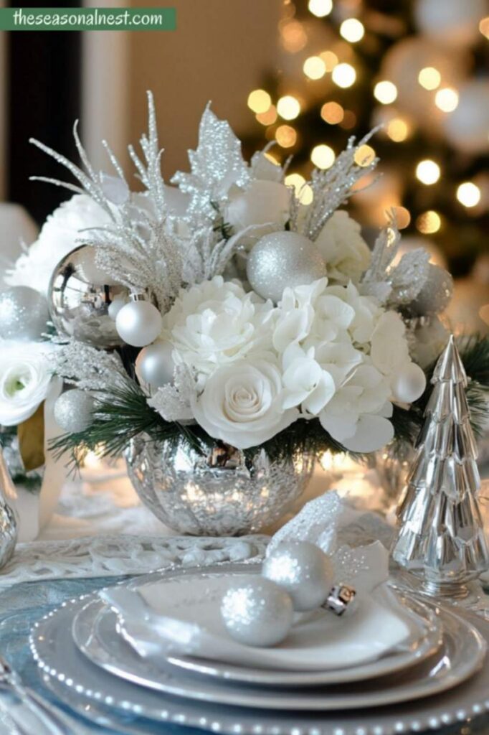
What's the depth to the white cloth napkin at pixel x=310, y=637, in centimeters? 91.6 cm
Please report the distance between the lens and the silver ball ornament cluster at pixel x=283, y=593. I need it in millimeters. 902 mm
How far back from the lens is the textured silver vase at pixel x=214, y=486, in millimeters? 1250 mm
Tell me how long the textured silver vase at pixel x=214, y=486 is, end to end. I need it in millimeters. 152 mm
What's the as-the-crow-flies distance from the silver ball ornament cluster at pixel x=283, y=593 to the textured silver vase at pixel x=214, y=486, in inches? 13.9 in
